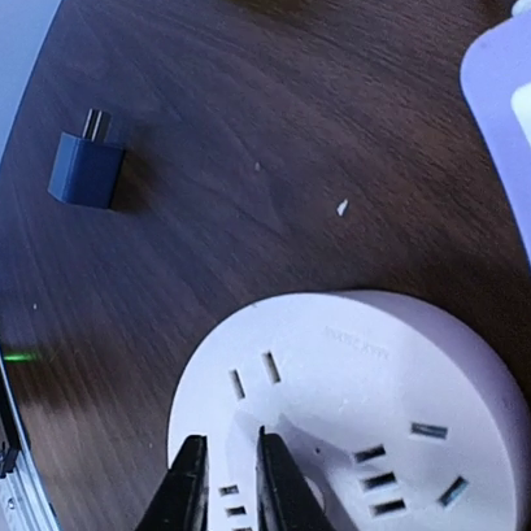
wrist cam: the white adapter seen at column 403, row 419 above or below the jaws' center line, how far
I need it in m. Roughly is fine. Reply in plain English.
In the gripper's frame, the white adapter seen at column 403, row 419 sits relative to its pointing line, up or down, at 0.02 metres up.
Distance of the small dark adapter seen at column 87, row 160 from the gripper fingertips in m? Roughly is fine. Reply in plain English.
The gap from the gripper tips to the small dark adapter seen at column 87, row 160 is around 0.16 metres.
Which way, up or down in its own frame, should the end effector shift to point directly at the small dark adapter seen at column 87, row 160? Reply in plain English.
To aim directly at the small dark adapter seen at column 87, row 160, the end effector must shift, in its own frame, up.
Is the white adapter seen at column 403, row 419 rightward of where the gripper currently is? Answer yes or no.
Yes
